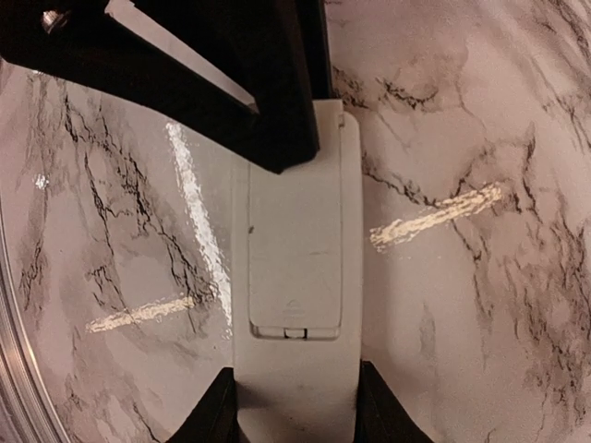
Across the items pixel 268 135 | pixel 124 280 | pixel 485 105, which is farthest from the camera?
pixel 124 280

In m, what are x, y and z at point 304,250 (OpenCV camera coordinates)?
(0.004, 0.008, 0.080)

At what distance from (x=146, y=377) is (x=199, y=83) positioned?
11.2 centimetres

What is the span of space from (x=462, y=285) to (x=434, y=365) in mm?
29

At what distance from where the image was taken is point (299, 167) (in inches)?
3.18

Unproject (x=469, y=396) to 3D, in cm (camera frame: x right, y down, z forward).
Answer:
(6.4, 6.3, 8.8)

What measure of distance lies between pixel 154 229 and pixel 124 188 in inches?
0.89

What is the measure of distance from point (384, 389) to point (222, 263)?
65 millimetres

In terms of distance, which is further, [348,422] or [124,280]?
[124,280]

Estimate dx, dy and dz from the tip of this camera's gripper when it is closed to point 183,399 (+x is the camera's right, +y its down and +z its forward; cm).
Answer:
(-4.3, 1.9, 1.3)

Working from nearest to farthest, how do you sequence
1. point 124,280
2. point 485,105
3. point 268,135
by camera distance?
point 268,135, point 485,105, point 124,280

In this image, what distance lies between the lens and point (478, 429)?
86mm

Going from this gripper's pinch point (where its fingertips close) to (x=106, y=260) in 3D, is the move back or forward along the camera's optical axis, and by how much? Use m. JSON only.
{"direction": "forward", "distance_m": 0.021}

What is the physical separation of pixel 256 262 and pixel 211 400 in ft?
0.126

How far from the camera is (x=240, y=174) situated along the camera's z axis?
3.28 inches

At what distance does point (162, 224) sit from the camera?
0.364 ft

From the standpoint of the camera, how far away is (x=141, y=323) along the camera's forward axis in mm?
111

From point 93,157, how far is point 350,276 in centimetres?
11.6

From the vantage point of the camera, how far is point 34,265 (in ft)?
0.407

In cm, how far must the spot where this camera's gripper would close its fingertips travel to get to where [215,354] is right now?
3.1

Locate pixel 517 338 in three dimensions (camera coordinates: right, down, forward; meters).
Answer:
(0.081, 0.042, 0.087)

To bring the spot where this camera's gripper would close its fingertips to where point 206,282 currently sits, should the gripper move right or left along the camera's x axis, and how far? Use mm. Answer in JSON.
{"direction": "left", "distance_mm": 31}

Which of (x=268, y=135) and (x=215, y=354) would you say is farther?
(x=215, y=354)

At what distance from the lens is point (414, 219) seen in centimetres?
9.6

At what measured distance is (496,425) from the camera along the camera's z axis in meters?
0.085

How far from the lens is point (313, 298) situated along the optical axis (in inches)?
3.09
